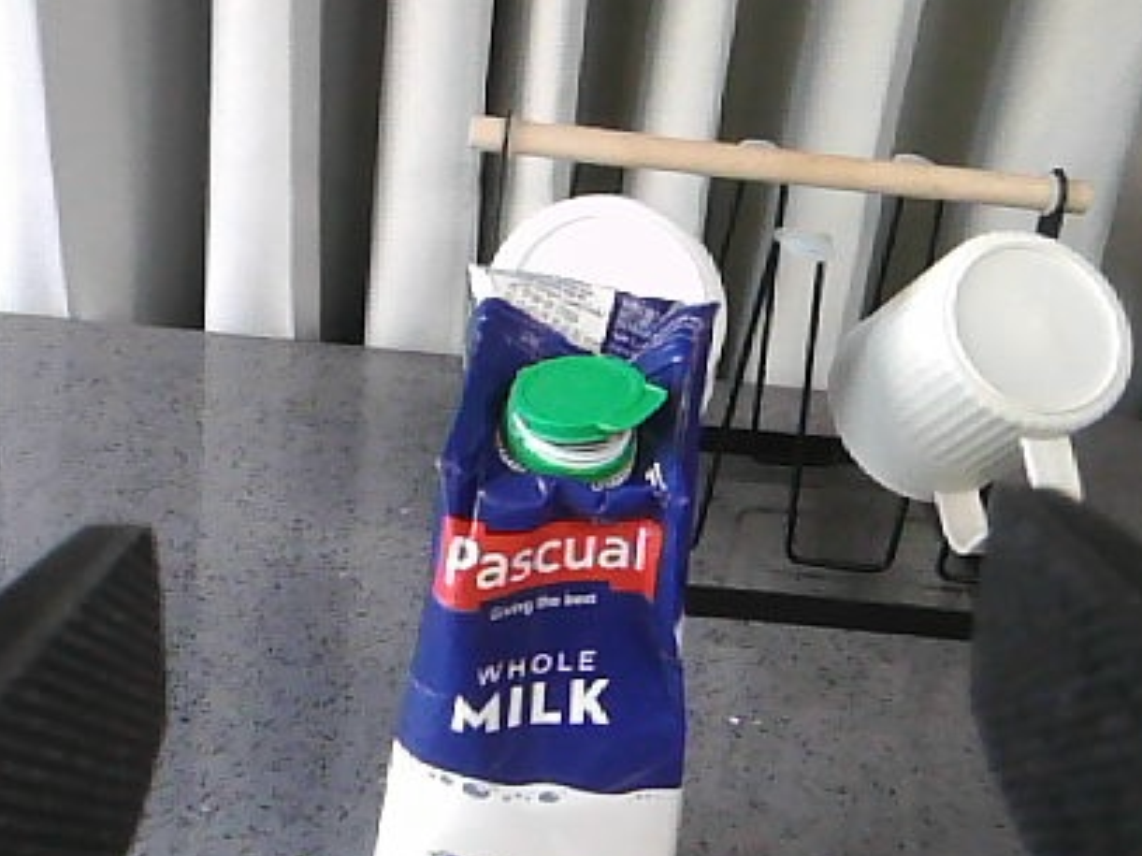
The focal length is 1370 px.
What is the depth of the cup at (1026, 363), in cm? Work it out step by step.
Real size ≈ 11.3 cm
Opposite edges: (880, 479), (1114, 295)
Size in pixels = √((1114 − 880)² + (479 − 295)²) = 298 px
Distance from the camera = focal length × real size / size in pixels = 1370 × 11.3 / 298 = 51.9 cm
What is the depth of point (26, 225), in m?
0.687
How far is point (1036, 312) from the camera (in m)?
0.486
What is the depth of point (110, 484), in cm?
58.1
